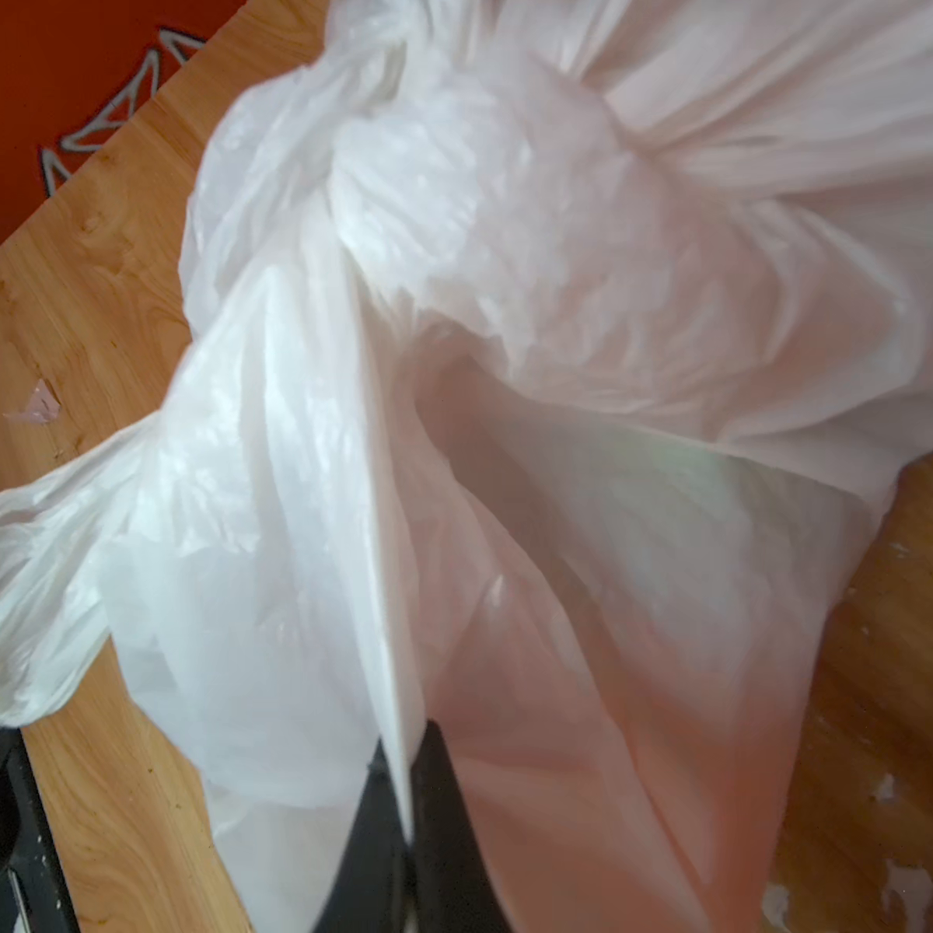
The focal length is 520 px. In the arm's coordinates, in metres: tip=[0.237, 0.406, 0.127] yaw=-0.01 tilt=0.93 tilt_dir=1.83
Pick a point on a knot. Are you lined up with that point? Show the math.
Knot: at (496, 154)
Going straight down, the gripper lands at: (505, 723)
Gap right in the picture ≈ 0.031 m
Gap up in the picture ≈ 0.070 m
Picture right, in the arm's axes = (cos(yaw), sin(yaw)) = (cos(-0.01), sin(-0.01)) = (1.000, -0.010)
Picture up, in the arm's axes = (-sin(yaw), cos(yaw)) = (0.010, 1.000)
Move = gap right × picture right + gap up × picture up = 0.031 × (1.000, -0.010) + 0.070 × (0.010, 1.000) = (0.032, 0.070) m
Goal = tip + move = (0.237, 0.406) + (0.032, 0.070) = (0.269, 0.476) m
Length of the move = √(0.032² + 0.070²) = 0.077 m
Lined up (within 0.02 m)? 0.077 ≥ 0.02, so no
